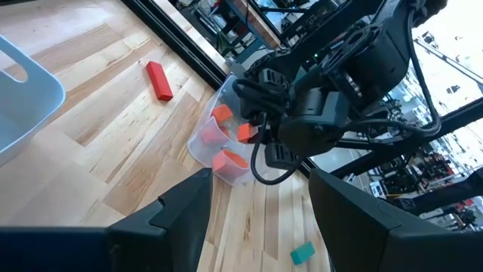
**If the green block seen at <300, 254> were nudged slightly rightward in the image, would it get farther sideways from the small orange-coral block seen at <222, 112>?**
yes

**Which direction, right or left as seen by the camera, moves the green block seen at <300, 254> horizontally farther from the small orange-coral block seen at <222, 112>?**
right

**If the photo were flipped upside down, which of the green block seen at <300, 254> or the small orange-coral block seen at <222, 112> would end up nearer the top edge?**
the green block

